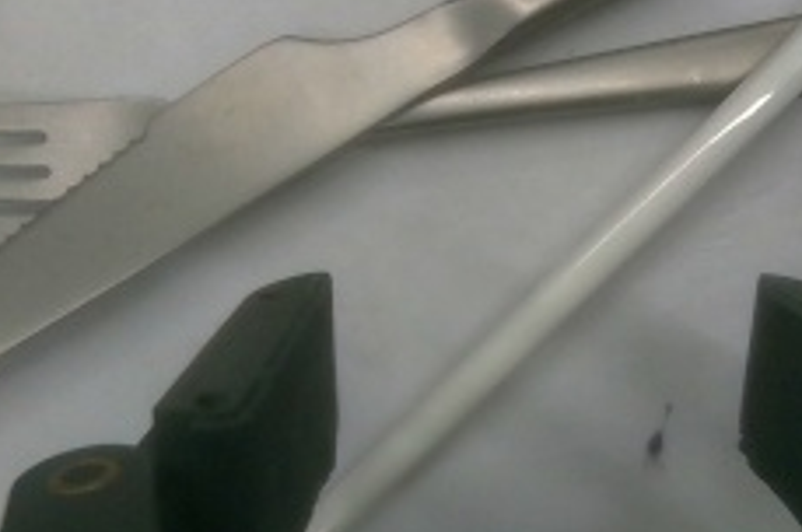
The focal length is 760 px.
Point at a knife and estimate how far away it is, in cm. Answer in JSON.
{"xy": [306, 92], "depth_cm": 11.9}
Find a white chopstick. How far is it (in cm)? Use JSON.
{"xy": [779, 78], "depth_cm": 12.5}
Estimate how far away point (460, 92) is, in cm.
12.2
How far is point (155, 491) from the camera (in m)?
0.066
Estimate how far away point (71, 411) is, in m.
0.124
